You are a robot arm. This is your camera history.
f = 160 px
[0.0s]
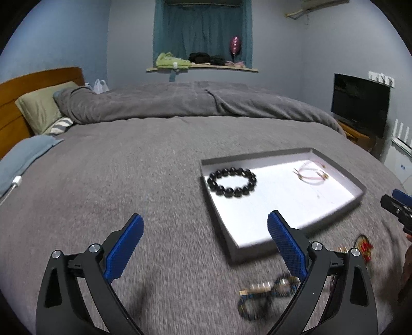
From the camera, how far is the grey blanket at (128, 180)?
29.8 cm

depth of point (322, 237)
16.1 cm

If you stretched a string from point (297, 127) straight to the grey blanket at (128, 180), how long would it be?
67.1 cm

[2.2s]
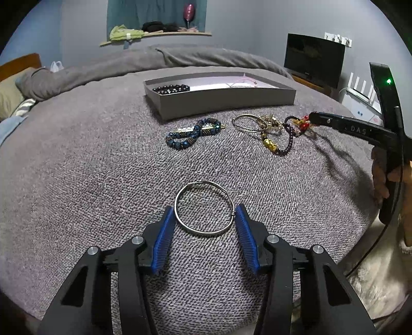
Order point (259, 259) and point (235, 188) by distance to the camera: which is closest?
point (259, 259)

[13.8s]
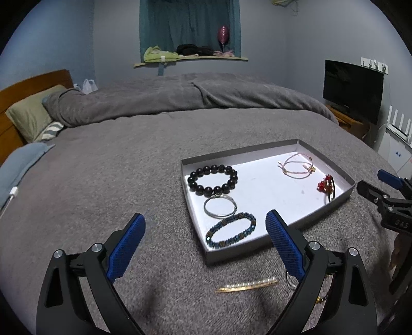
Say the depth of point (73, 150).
45.3 cm

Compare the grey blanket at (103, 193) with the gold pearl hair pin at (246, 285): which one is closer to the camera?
the gold pearl hair pin

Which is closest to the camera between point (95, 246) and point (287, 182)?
point (95, 246)

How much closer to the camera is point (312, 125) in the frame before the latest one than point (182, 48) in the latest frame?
155.8 cm

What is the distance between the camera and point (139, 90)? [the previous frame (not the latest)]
36.0 cm

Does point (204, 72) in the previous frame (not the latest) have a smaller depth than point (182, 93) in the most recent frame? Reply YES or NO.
YES

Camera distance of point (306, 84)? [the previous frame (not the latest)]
102.5 cm

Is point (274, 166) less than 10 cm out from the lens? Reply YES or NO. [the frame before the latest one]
NO

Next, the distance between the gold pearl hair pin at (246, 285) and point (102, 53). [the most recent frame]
274.1 cm

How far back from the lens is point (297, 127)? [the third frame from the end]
60.3 cm

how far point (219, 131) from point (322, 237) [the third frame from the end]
44.1 cm

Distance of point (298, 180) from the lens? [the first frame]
28.2 cm

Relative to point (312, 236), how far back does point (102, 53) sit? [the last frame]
128.9 cm

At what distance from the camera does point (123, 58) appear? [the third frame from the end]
166.6 cm

